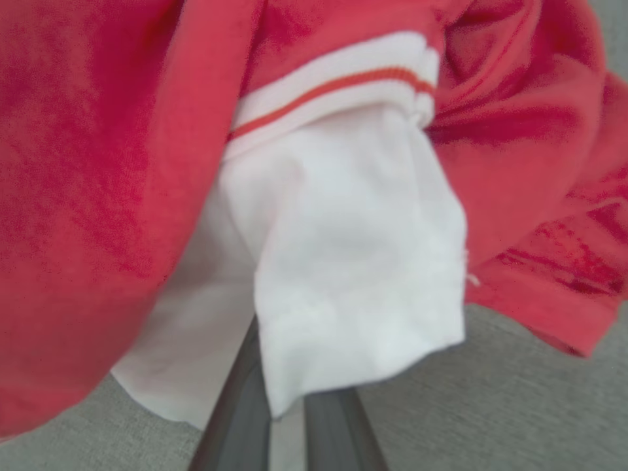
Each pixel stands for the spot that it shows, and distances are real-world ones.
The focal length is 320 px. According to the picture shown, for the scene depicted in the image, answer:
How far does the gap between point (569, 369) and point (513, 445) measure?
0.031m

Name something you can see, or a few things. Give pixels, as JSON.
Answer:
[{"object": "garment", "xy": [27, 195]}]

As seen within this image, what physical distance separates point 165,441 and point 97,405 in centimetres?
3.1

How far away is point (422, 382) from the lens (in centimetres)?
11.3

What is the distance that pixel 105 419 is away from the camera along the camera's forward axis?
115 millimetres

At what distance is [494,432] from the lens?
0.362 ft

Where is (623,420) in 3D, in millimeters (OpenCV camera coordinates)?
(102, 61, 110)

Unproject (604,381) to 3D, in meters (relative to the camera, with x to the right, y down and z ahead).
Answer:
(0.096, 0.048, 0.112)

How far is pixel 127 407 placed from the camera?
0.377 feet

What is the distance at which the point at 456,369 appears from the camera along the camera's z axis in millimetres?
113

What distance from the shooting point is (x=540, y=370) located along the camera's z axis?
113mm

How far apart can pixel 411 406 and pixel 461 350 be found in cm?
2.5

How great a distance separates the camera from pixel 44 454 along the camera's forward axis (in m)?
0.114

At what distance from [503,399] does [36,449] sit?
17.6 centimetres

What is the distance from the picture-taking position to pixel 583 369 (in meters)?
0.113
